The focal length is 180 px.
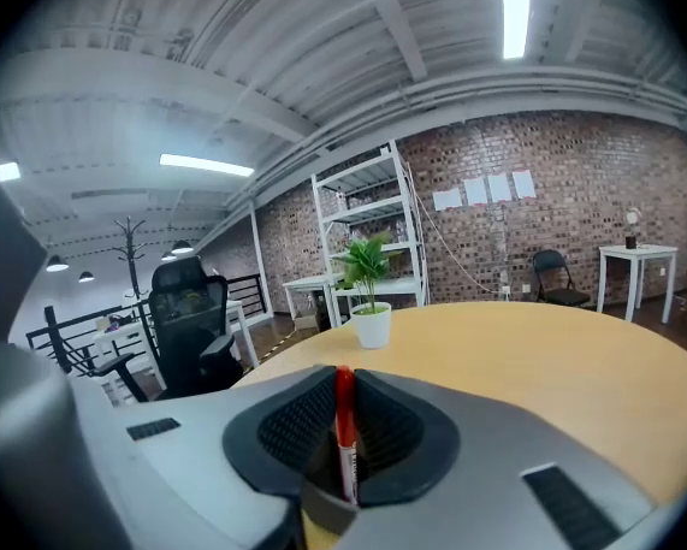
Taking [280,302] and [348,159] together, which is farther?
[280,302]

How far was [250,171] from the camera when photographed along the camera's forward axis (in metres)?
2.171

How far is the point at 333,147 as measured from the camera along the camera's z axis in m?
2.330

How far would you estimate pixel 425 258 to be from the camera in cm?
197.3

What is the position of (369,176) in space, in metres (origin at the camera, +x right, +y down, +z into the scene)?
(0.290, -1.105, 1.889)

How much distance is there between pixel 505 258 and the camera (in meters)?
1.499

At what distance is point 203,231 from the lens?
4751 mm

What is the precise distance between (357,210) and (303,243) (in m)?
1.493

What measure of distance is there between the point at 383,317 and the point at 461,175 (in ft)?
6.750

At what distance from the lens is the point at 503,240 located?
4.893 feet

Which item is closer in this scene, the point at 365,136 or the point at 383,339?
the point at 383,339

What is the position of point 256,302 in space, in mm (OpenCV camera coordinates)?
(-1839, 577, 3633)

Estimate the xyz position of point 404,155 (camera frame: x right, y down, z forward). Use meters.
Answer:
(0.728, -1.442, 1.916)

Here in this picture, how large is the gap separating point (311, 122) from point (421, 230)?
209.5 cm

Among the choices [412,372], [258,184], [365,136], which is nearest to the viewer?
[412,372]

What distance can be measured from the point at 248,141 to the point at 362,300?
2825 mm

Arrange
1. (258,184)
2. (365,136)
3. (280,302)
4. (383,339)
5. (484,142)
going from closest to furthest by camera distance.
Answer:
1. (383,339)
2. (484,142)
3. (365,136)
4. (258,184)
5. (280,302)

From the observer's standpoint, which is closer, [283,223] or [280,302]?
[283,223]

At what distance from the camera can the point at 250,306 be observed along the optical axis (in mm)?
3644

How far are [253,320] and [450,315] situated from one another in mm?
3709

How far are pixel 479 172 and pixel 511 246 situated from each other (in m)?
0.843

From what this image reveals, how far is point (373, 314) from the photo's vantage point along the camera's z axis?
422 mm

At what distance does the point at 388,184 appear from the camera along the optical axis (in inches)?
81.80
